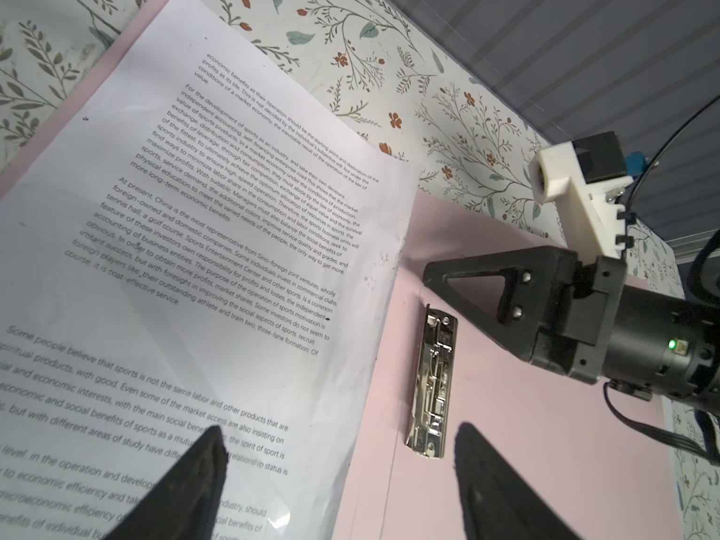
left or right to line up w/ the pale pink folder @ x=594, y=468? My answer: right.
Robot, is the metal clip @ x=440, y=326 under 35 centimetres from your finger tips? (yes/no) yes
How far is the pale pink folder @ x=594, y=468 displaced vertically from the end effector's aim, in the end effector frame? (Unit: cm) Roughly 22.5 centimetres down.
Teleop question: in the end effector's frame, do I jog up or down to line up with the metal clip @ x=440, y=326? Move down.
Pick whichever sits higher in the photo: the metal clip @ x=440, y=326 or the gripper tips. In the photo, the metal clip @ x=440, y=326 appears higher than the gripper tips.
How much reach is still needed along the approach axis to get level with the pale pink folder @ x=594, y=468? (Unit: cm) Close to 13.1 centimetres.
